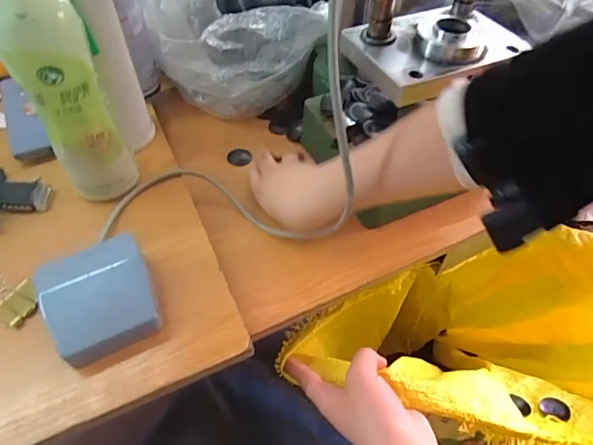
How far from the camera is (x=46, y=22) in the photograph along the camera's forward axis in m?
0.29

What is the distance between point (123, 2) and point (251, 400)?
516 mm

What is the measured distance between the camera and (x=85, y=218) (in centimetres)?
40.2

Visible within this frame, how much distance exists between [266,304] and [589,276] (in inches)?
16.76

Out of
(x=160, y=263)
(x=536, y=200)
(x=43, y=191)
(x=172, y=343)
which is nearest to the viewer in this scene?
(x=536, y=200)

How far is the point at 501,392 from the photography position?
389 mm

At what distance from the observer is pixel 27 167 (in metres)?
0.44

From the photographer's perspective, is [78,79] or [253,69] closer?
[78,79]

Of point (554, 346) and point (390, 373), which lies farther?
point (554, 346)

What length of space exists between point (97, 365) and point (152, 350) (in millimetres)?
40

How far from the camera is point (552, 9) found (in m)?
0.48

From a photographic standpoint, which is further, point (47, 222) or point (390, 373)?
point (47, 222)

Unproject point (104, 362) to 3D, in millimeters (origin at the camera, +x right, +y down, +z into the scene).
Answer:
(-143, 104, 313)

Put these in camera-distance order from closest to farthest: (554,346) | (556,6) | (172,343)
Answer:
(172,343) → (556,6) → (554,346)

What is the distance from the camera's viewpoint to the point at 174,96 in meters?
0.56

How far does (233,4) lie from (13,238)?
1.189 feet

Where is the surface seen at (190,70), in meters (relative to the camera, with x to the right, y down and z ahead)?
(-0.119, -0.170, 0.472)

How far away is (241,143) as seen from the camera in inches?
19.80

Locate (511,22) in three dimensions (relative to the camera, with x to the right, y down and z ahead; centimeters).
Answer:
(25.9, -24.0, 50.7)

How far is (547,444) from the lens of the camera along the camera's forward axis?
32.0 cm

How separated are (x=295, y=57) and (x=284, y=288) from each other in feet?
0.93

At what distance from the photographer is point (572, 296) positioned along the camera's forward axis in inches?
21.07

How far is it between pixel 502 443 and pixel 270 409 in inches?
13.78
